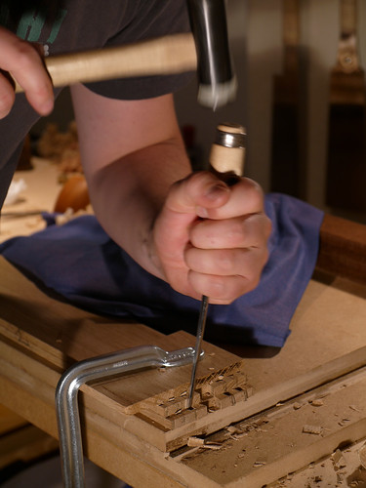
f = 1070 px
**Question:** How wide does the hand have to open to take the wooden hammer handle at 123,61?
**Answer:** 2.4 cm

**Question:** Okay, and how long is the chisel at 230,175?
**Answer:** 22.9 cm

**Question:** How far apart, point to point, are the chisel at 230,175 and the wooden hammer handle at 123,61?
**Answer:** 12.6 cm

